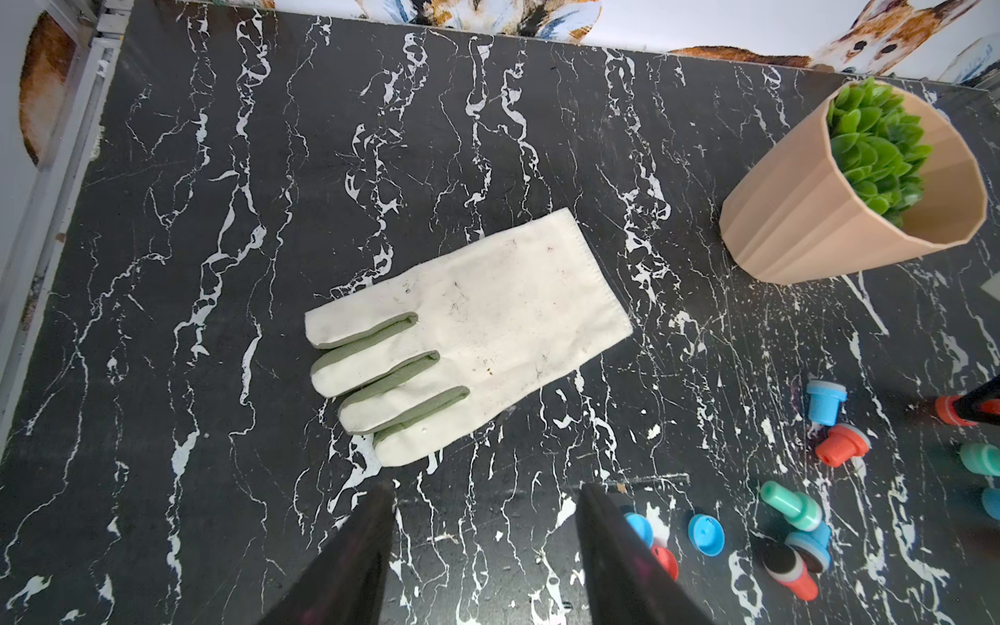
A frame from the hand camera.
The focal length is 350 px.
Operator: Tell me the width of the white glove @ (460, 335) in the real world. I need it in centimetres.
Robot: 13.3cm
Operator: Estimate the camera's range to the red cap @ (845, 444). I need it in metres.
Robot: 0.302m
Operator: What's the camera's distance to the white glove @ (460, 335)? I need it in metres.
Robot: 0.288m
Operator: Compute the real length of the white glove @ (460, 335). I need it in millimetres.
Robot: 230mm
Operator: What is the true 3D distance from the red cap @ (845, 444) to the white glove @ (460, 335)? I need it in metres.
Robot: 0.345m
